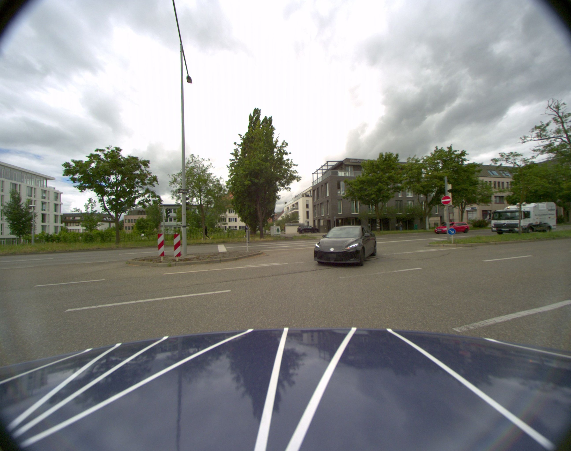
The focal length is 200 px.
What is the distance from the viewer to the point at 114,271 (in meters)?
8.28

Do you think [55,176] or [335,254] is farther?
[55,176]

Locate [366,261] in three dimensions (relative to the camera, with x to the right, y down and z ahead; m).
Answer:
(3.33, 1.41, 8.41)

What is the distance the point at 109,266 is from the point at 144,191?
10.8 m

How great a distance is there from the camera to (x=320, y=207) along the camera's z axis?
41.6m

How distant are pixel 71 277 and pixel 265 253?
328 inches

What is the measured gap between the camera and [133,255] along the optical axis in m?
13.1

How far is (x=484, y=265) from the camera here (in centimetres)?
713

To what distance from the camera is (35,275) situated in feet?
25.8

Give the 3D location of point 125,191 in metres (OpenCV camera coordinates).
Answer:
(-14.23, -3.22, 17.75)

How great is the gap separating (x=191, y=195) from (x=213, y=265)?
13.1 m

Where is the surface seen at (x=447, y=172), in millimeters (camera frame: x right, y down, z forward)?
(21428, -7329, 26720)

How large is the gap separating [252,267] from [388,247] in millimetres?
9317

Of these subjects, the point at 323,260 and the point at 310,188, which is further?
the point at 310,188

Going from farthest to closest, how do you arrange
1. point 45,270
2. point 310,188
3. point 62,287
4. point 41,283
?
point 310,188 > point 45,270 > point 41,283 > point 62,287

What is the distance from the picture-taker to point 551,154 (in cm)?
1782

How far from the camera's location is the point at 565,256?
28.0ft

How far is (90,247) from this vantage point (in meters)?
16.3

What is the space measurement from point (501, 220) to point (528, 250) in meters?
13.9

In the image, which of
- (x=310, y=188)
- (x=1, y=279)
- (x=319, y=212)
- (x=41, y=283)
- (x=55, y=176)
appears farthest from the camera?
(x=55, y=176)

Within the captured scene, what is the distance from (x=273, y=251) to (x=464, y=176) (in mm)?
28988

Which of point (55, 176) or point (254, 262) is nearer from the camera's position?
point (254, 262)

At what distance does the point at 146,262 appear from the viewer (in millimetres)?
9414
